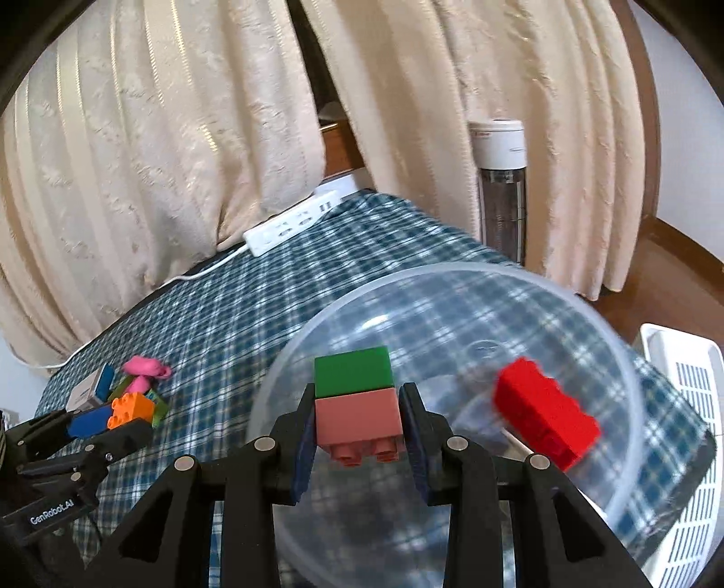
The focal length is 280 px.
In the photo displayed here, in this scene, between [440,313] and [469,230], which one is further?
[469,230]

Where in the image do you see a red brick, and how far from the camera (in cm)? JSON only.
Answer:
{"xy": [543, 415], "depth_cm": 10.3}

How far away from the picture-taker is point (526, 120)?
1.618 ft

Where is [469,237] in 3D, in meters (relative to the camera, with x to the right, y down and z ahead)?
(0.121, -0.093, 0.295)

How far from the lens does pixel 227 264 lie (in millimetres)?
465

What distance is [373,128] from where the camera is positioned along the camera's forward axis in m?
0.457

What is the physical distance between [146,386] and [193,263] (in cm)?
35.9

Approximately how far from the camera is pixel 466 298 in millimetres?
222

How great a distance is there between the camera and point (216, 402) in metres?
0.216

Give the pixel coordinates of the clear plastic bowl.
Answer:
(452, 281)

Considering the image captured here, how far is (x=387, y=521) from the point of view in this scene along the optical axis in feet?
0.384

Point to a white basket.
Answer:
(695, 379)

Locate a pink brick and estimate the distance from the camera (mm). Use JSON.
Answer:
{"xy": [357, 418], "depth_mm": 97}

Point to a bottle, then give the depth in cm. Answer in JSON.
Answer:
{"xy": [499, 181], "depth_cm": 46.3}

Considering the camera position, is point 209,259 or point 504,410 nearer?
point 504,410

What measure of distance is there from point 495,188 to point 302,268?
418mm

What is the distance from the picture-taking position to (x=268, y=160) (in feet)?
1.163

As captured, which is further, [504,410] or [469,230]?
[469,230]

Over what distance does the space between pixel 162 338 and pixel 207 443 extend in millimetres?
249

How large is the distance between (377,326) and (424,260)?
0.332ft

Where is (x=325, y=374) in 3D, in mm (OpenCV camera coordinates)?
(-16, 22, 110)

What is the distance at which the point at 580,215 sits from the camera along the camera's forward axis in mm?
714

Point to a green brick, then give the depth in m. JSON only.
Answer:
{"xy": [352, 371], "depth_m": 0.110}
